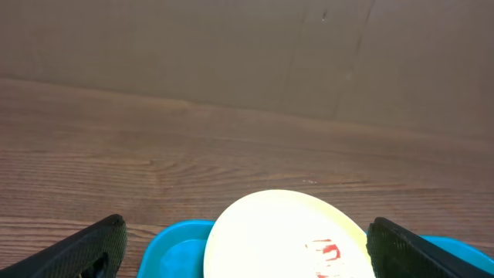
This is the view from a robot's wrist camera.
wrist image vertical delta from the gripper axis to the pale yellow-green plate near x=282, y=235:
down: 15cm
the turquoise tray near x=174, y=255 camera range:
26cm
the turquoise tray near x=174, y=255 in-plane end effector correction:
left: 8cm, then down: 15cm
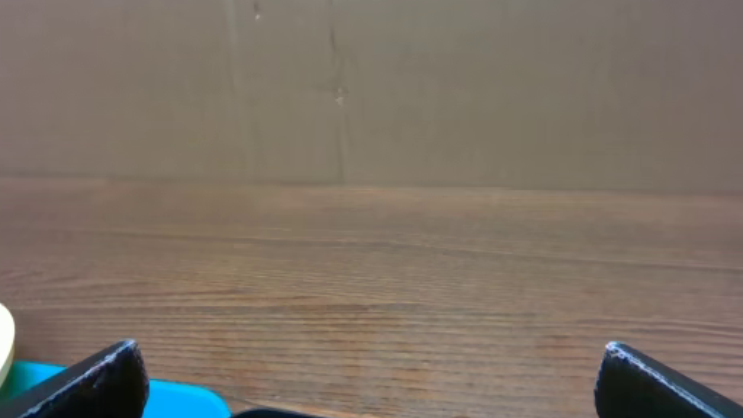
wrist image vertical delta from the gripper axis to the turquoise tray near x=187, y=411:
down: 19cm
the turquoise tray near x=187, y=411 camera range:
31cm
